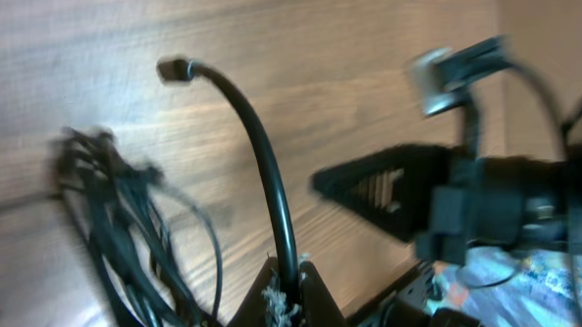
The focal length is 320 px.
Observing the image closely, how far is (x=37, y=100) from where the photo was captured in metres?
0.269

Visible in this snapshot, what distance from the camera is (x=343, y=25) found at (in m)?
0.464

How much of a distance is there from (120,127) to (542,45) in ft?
2.846

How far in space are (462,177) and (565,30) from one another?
2.510 feet

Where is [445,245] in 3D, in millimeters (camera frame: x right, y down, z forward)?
(87, 47, 178)

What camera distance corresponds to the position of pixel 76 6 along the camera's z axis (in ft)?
0.920

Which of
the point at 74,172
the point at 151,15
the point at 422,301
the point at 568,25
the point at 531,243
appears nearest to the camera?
the point at 531,243

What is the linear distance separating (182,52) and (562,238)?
35.0cm

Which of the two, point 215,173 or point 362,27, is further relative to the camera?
point 362,27

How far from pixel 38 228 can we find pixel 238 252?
0.651 ft

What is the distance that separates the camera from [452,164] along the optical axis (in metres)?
0.172

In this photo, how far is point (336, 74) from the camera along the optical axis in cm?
46.2

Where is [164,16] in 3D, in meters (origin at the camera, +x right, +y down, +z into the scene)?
(-0.128, -0.149, 0.323)

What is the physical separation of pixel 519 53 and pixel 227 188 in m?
0.780

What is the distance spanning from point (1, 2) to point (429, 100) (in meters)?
0.333

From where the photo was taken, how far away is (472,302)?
1013 mm

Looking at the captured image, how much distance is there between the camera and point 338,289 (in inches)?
19.32

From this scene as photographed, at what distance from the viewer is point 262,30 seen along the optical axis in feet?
1.273

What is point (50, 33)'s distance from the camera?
27.2 centimetres

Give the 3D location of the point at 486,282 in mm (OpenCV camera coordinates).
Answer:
(608, 370, 975)

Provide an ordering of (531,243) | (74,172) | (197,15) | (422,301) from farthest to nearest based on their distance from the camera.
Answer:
(422,301)
(197,15)
(74,172)
(531,243)

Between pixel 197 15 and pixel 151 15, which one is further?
pixel 197 15

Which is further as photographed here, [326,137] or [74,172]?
[326,137]
